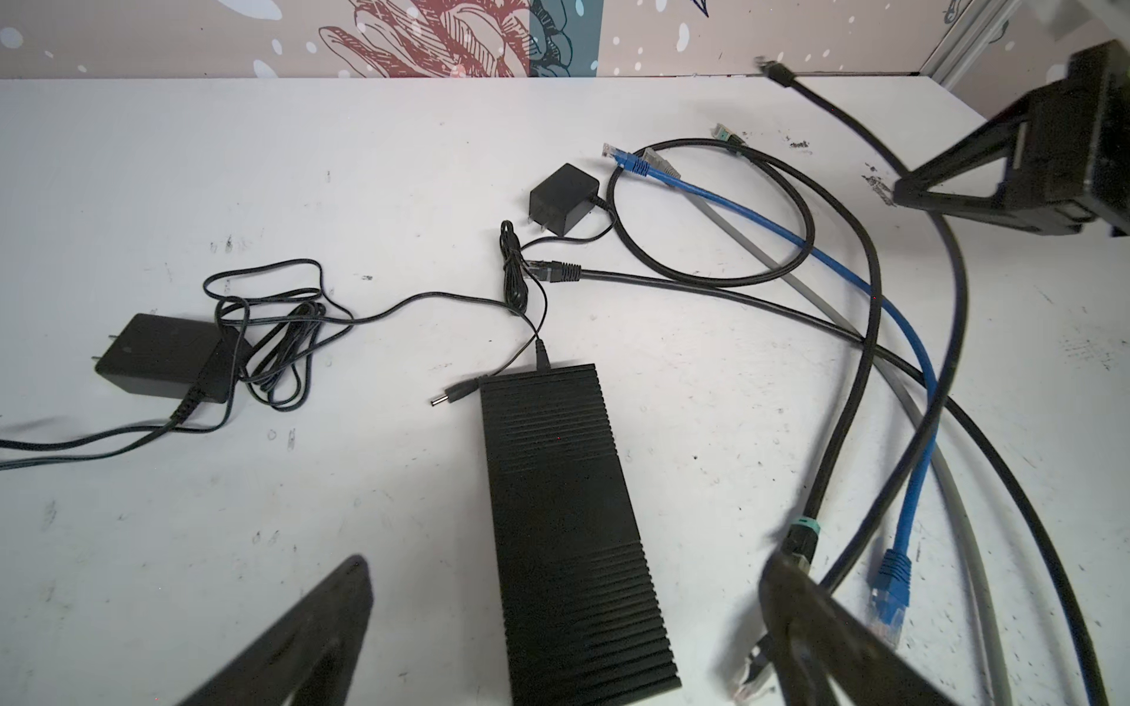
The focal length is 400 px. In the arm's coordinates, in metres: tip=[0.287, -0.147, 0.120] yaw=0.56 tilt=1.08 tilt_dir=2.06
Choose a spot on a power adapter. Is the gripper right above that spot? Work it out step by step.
Power adapter: pixel (166, 354)
Going straight down, the gripper lands at: (533, 604)
Offset right in the picture ≈ -0.190 m
Offset up in the picture ≈ 0.102 m
Picture right, in the arm's axes = (cos(yaw), sin(yaw)) = (cos(0.56), sin(0.56)) = (0.847, 0.531)
Picture up, in the arm's axes = (-sin(yaw), cos(yaw)) = (-0.531, 0.847)
Move = offset right × picture right + offset up × picture up = -0.190 × (0.847, 0.531) + 0.102 × (-0.531, 0.847) = (-0.215, -0.014) m
New position = tip + move = (0.287, -0.147) + (-0.215, -0.014) = (0.072, -0.161) m
Length of the move = √((-0.215)² + (-0.014)²) = 0.215 m
Lined up (within 0.02 m)? 0.215 ≥ 0.02, so no
